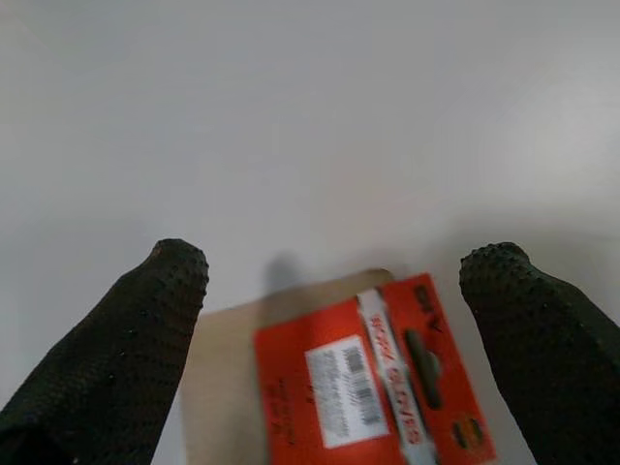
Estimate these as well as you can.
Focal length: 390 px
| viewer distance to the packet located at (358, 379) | 121 mm |
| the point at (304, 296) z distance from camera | 144 mm |
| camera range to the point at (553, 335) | 67 mm |
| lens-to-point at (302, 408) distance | 124 mm |
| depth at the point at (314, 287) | 145 mm |
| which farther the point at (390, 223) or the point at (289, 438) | the point at (390, 223) |
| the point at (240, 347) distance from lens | 141 mm |
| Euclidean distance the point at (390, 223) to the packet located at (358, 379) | 57 mm |
